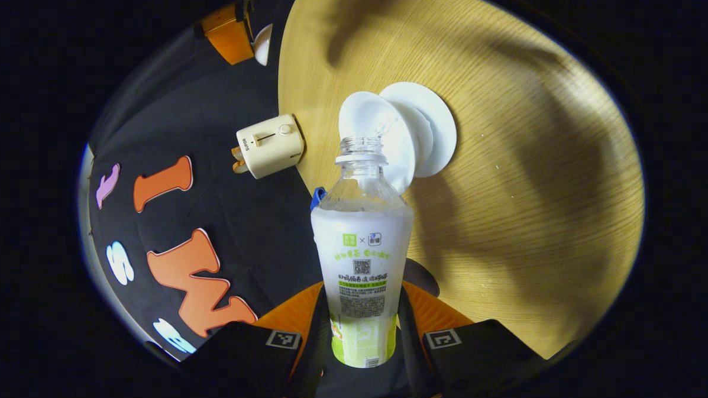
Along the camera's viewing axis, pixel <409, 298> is 10 centimetres out.
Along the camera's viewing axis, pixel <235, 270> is 49 centimetres out.
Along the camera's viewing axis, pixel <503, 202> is 13 centimetres out.
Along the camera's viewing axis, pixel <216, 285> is 44 centimetres out.
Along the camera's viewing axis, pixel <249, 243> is 55 centimetres out.
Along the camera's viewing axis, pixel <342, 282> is 9 centimetres out.
